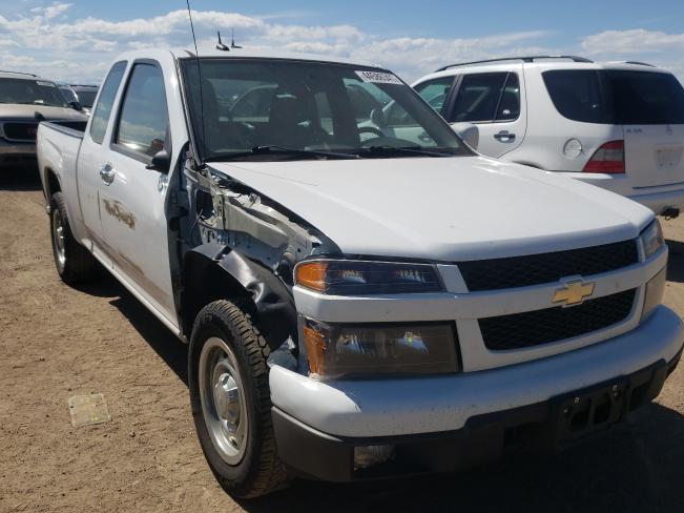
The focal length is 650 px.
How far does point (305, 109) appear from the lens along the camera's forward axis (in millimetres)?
3622

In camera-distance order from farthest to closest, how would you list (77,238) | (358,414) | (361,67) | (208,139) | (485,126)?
(485,126), (77,238), (361,67), (208,139), (358,414)

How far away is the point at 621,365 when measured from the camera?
2394 mm

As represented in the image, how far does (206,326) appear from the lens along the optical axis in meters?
2.75

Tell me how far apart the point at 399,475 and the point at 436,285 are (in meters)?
0.64

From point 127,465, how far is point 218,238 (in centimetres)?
115

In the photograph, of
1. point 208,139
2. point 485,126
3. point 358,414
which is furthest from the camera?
point 485,126

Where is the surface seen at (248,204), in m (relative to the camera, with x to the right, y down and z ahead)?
(-0.37, -0.21, 2.64)

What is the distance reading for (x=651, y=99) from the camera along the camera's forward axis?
6.28 meters

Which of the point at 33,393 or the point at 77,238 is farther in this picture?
the point at 77,238

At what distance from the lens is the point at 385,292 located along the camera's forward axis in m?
2.10

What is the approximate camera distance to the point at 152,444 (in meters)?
3.22

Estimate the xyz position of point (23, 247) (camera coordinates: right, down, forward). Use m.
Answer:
(-3.46, -0.10, 7.17)

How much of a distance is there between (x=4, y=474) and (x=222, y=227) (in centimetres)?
149

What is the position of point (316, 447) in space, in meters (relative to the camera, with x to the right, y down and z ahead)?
(-0.08, 0.62, 2.11)

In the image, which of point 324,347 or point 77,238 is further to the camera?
point 77,238

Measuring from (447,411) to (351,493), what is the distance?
3.16 feet

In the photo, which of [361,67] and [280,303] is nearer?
[280,303]

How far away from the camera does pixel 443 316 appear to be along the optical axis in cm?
210

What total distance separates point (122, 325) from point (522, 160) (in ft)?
13.3

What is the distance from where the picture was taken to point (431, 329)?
2.12 m

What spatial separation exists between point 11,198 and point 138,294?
7.72 m

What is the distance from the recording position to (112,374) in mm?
4007
